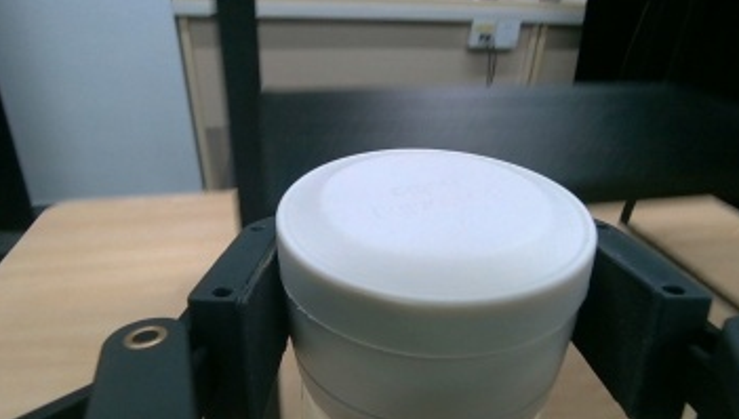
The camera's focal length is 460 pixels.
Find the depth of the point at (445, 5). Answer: Estimated at 4.4 ft.
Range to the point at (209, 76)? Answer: I'd say 4.4 ft.
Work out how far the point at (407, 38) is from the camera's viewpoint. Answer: Depth: 4.5 ft.
